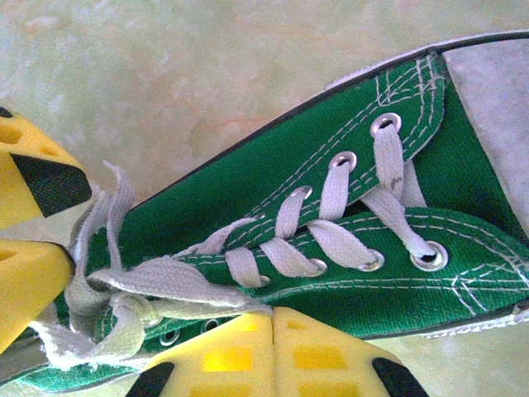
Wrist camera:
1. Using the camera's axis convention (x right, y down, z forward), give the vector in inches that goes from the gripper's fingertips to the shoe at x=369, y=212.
1.1, -1.3, -0.2
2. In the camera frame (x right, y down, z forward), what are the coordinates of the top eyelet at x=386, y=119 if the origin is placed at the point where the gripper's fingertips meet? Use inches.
1.3, -2.4, 0.1
